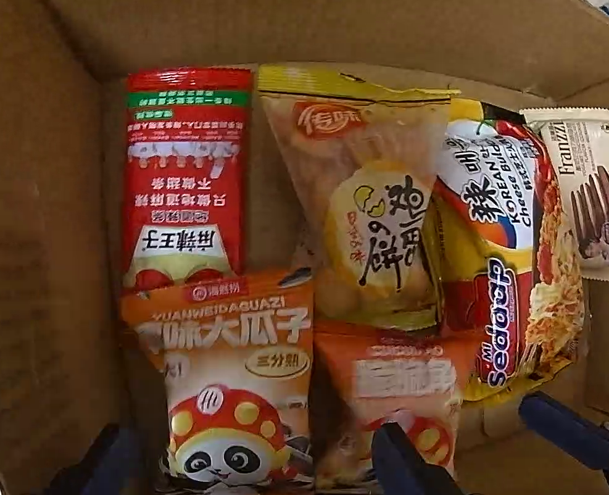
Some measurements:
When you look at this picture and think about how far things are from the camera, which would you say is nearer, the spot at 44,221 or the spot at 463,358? spot at 44,221
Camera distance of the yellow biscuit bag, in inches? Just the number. 5.8
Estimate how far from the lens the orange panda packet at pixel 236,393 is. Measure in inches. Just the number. 5.4
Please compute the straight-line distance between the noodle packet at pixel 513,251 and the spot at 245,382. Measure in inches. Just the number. 5.5
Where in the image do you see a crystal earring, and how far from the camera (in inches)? not in this picture
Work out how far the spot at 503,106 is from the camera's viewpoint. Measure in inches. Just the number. 8.6
